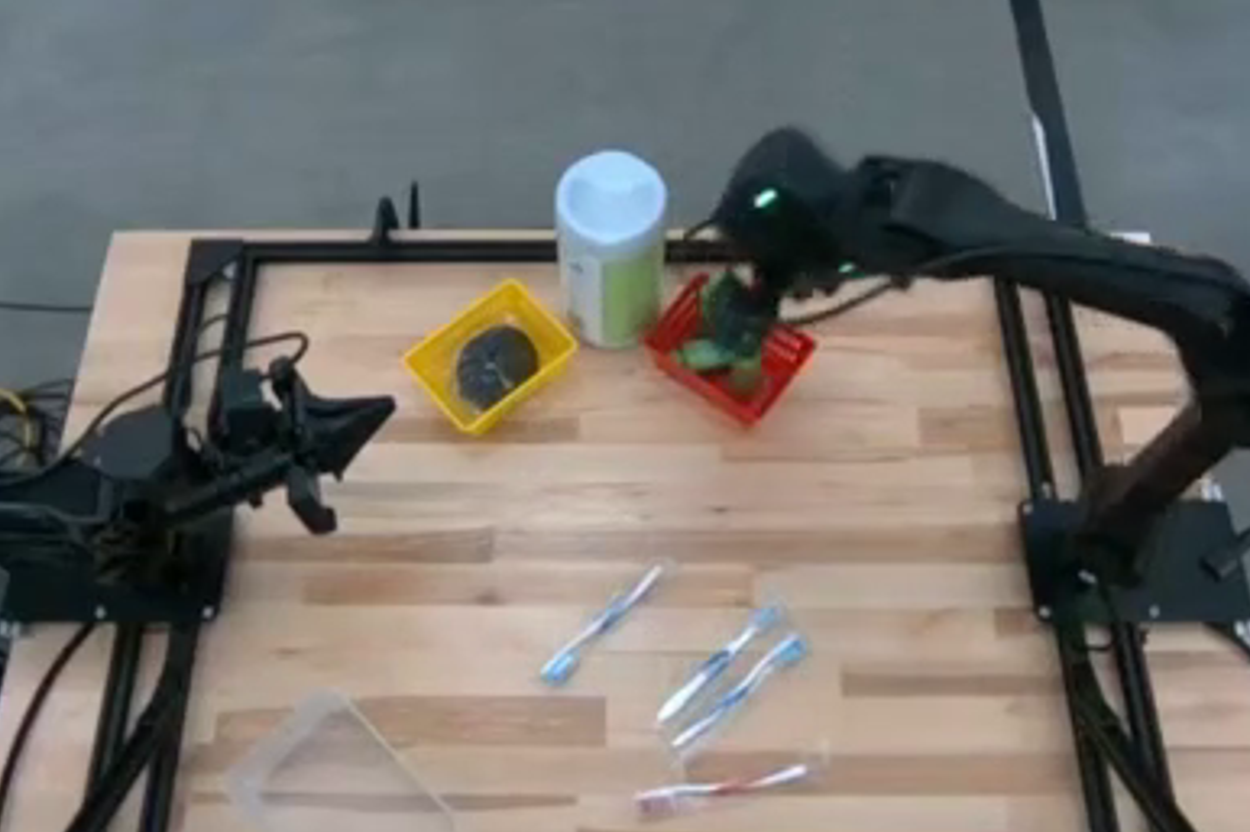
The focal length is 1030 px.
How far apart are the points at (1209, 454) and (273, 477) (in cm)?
73.2
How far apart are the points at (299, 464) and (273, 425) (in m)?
0.06
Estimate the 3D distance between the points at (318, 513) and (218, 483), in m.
0.10
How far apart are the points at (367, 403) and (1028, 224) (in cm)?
53.7
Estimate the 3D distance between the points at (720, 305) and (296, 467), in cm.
36.4
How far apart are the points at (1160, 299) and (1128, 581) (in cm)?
37.9
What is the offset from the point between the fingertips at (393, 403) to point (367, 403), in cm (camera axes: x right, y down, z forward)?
-2.1, 0.0, -0.6
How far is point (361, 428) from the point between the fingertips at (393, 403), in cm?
3.5
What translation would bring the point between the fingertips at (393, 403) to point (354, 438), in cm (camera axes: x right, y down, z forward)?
-3.1, 3.0, -0.8
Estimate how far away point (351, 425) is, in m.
0.87
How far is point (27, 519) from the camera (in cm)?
84.9
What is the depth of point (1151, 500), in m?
0.85
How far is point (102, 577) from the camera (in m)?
0.93
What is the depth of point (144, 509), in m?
0.86
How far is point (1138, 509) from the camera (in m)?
0.87
